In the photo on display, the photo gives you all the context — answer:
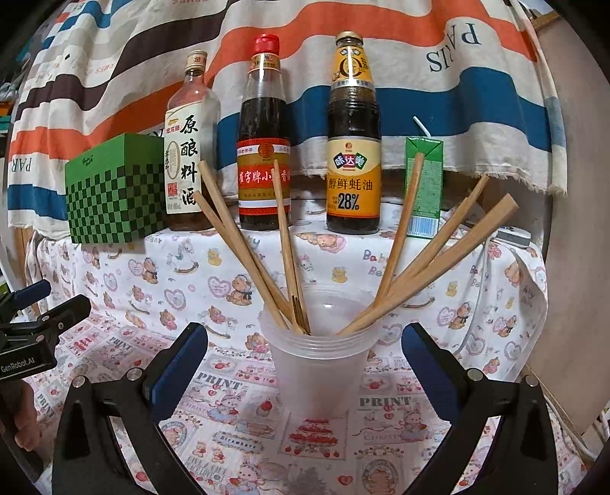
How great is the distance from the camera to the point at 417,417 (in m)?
0.163

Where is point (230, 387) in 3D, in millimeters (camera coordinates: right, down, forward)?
(-78, 137, 210)

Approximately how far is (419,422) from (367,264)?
0.165m

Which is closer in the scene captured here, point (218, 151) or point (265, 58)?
point (265, 58)

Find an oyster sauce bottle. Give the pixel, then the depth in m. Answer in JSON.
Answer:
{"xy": [353, 152], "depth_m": 0.208}

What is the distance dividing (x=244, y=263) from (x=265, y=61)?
23.7cm

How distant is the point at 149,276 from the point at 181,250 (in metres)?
0.073

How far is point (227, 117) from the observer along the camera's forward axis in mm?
248

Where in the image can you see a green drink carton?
(423,187)

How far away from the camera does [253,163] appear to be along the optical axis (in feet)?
0.758

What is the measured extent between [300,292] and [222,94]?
267mm

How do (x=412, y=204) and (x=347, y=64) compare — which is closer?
(x=412, y=204)

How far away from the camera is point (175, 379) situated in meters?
0.070

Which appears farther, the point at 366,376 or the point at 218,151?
the point at 218,151

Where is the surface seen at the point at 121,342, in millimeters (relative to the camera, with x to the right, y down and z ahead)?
(-265, 125, 244)

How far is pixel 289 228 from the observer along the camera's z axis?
261 millimetres

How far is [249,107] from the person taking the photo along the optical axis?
0.220 m

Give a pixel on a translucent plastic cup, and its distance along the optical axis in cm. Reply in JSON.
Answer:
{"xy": [318, 366], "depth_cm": 14.5}

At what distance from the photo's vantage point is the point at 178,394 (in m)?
0.069

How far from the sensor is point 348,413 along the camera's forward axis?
7.10 inches
